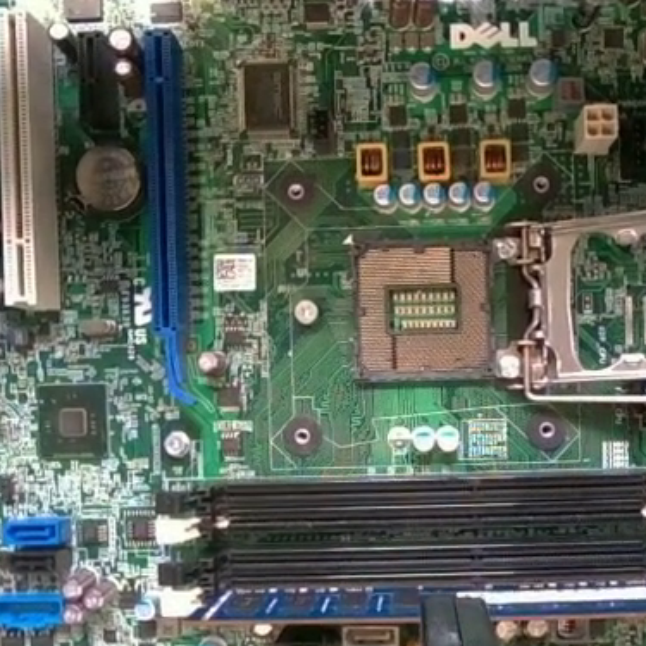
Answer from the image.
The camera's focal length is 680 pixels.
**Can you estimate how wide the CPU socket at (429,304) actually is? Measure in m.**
0.040

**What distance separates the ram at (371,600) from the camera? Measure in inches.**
7.7

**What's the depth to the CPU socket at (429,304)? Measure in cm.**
20.8

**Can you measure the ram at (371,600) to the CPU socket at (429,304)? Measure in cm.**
9.0

